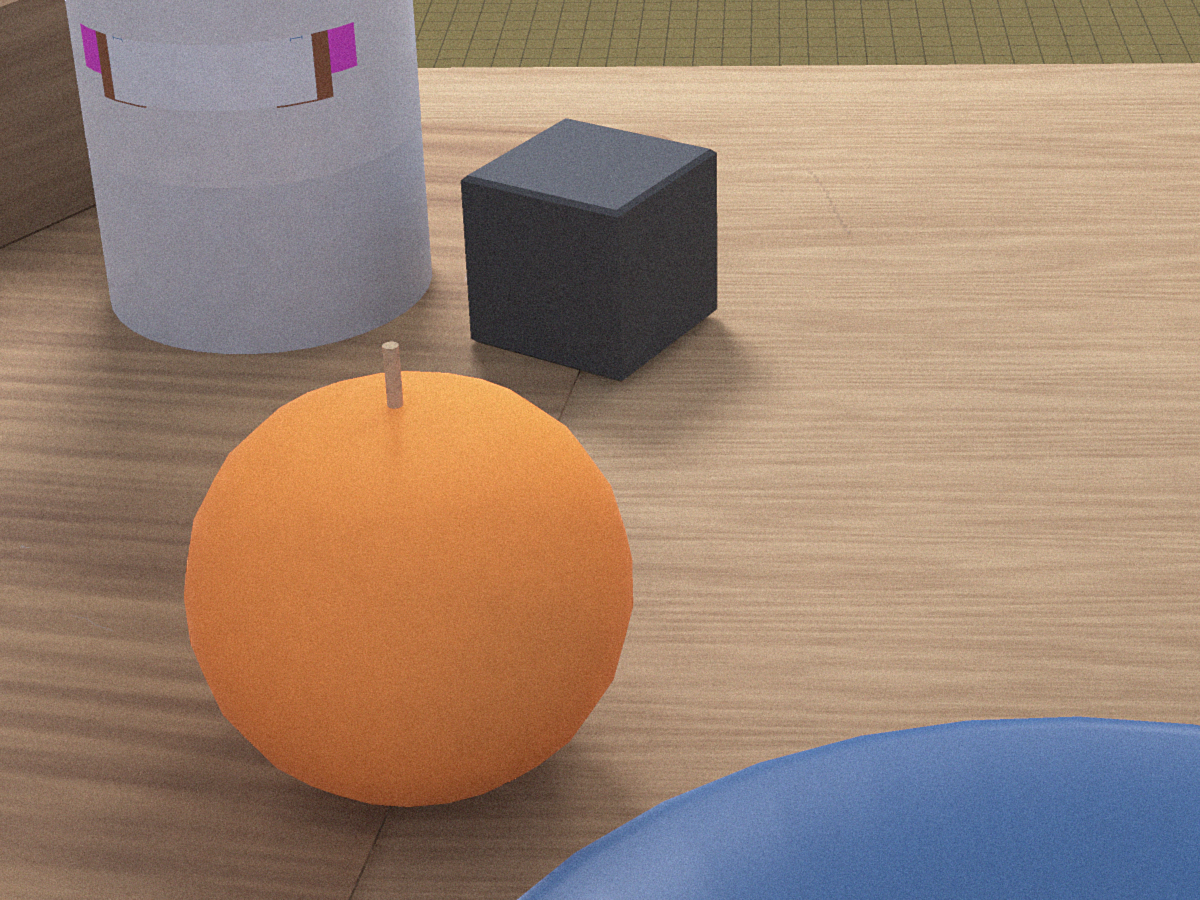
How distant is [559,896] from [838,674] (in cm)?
9.5

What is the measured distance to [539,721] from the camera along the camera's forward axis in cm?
34.5

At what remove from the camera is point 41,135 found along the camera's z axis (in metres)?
0.563

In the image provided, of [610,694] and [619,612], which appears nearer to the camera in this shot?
[619,612]

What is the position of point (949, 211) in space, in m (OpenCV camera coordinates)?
(0.087, -0.059, 0.569)

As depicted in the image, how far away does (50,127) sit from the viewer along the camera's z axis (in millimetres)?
565

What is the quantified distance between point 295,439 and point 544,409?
0.142m

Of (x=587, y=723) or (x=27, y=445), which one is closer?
(x=587, y=723)

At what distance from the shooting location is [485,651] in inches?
13.13

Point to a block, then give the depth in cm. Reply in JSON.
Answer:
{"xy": [591, 246], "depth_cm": 48.0}

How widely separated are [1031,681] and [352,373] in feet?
0.577

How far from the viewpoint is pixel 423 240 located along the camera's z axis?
53.0cm

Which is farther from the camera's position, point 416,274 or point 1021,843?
point 416,274

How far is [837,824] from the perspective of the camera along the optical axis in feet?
1.106

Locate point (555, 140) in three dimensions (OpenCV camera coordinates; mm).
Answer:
(-10, -69, 508)

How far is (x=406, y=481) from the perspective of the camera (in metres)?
0.336

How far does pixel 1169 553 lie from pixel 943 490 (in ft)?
0.152

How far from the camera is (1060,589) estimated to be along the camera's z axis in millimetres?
420
